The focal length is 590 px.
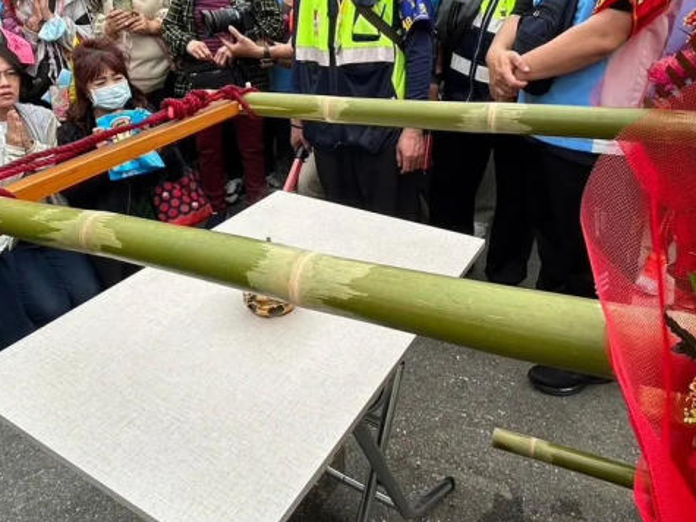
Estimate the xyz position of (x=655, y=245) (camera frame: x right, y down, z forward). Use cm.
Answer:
(36, -2, 70)

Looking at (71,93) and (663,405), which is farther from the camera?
(71,93)

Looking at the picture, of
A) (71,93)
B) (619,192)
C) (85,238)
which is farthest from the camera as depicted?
(71,93)

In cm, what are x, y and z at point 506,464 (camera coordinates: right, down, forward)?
(56, 69, 221)

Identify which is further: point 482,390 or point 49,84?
point 49,84

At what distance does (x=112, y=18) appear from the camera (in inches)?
131

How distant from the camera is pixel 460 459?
225cm

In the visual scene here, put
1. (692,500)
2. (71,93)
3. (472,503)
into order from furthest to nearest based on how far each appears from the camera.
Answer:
(71,93), (472,503), (692,500)

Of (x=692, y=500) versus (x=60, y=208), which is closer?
(x=692, y=500)

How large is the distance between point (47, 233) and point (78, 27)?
10.7 feet

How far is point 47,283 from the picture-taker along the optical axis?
294 centimetres

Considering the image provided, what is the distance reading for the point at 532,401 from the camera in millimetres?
2477

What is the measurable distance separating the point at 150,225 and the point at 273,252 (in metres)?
0.23

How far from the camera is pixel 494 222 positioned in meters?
3.01

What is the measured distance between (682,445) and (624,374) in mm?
150

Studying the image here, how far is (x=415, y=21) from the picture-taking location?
236cm

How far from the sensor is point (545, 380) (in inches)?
98.0

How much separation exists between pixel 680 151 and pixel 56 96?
10.9 ft

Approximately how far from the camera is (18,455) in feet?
7.80

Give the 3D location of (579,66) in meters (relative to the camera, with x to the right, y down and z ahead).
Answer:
(0.77, -0.66, 1.89)

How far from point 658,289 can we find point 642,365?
0.12m

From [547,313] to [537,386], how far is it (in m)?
2.09

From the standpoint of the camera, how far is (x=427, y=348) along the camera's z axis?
2.81 metres
